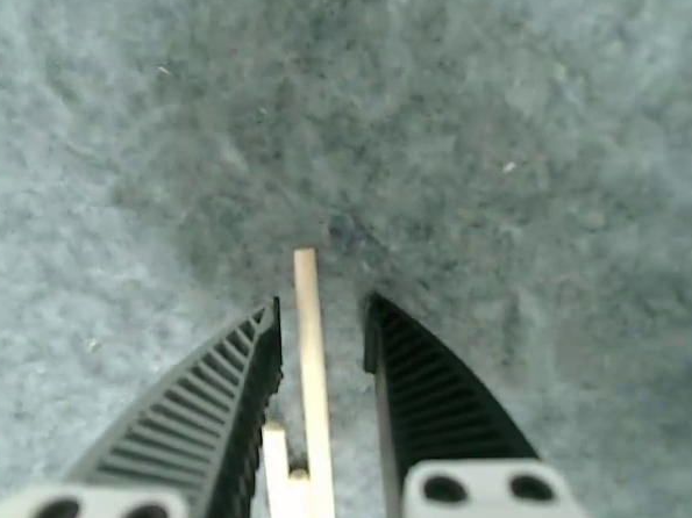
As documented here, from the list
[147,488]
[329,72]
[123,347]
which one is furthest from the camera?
[123,347]

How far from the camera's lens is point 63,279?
5.12 inches

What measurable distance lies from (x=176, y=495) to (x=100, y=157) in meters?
0.080

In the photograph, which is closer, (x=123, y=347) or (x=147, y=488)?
(x=147, y=488)

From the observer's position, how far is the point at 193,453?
3.26 inches

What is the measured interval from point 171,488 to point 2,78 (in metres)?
0.098

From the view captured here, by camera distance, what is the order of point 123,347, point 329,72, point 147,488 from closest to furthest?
1. point 147,488
2. point 329,72
3. point 123,347

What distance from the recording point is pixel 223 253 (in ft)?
0.405

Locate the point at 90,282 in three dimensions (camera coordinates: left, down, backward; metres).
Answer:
(0.063, 0.006, -0.130)

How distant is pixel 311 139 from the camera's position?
0.113 meters

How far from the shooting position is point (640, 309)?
0.386 ft

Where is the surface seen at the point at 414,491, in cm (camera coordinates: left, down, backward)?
(-0.9, 3.2, -7.3)

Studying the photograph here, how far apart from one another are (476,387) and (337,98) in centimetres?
6.4

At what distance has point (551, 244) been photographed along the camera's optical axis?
0.115m

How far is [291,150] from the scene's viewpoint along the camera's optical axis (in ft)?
0.376

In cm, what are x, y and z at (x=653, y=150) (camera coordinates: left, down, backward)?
(-6.2, -2.2, -10.7)

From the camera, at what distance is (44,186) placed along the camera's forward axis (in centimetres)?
12.3

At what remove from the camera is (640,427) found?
127 mm

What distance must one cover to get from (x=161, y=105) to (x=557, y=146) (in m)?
0.085

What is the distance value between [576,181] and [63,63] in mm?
113

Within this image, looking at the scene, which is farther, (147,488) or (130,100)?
(130,100)

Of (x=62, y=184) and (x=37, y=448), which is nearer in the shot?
(x=62, y=184)
